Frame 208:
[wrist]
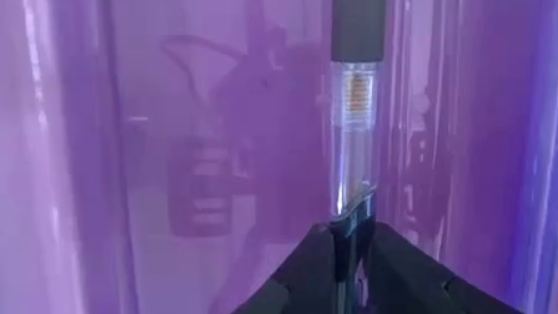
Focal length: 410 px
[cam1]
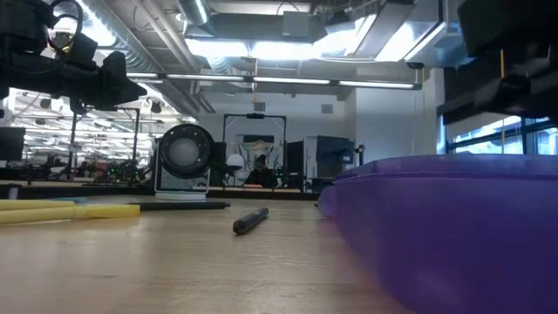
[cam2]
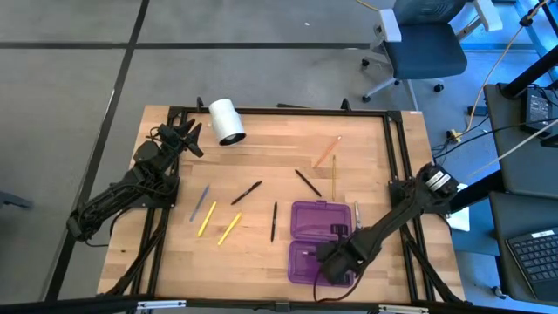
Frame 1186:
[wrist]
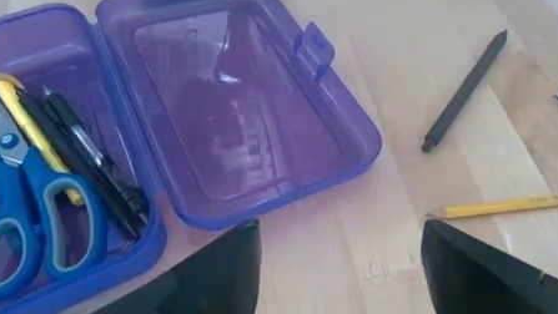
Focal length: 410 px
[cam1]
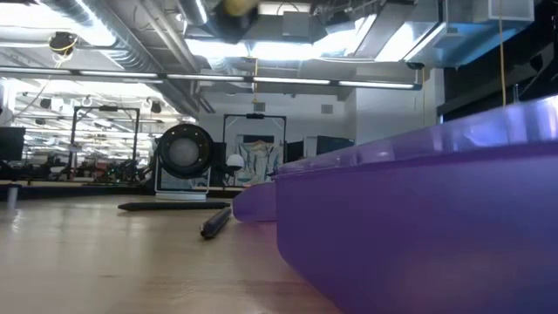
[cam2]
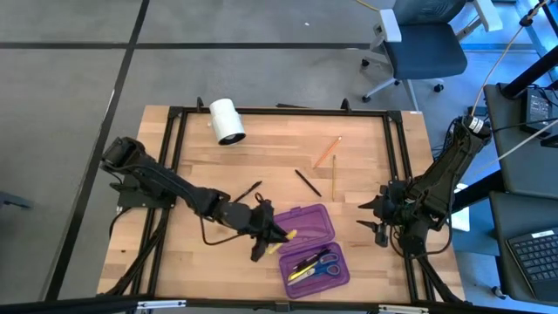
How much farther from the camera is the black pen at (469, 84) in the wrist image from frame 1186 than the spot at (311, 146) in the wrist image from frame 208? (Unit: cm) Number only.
17.7

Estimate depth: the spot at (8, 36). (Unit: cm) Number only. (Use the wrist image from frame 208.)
12.0

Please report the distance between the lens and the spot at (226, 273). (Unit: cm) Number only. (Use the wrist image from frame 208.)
13.1

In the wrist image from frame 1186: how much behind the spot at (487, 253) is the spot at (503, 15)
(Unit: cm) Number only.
26.7

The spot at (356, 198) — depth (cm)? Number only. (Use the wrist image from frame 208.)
10.8

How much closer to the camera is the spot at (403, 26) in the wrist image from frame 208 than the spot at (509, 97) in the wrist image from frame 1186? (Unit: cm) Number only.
18.1

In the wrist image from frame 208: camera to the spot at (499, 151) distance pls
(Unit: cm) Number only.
11.8

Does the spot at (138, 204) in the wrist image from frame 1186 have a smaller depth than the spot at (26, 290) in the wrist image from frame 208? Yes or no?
No.

